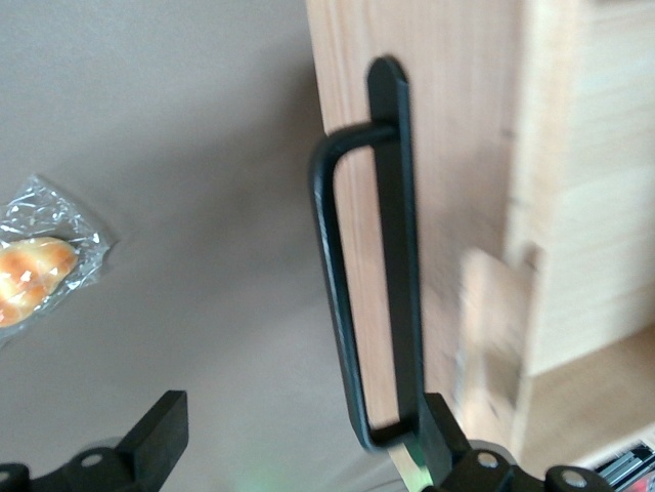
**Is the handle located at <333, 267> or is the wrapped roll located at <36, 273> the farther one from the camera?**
The wrapped roll is the more distant one.

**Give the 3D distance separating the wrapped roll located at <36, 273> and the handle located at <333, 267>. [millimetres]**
It's about 287 millimetres.

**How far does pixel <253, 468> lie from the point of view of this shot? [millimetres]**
531 millimetres, roughly.

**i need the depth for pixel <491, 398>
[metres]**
Close to 0.169 metres.

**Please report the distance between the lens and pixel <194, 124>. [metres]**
It's 0.338 metres away.

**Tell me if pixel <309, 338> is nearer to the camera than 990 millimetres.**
yes

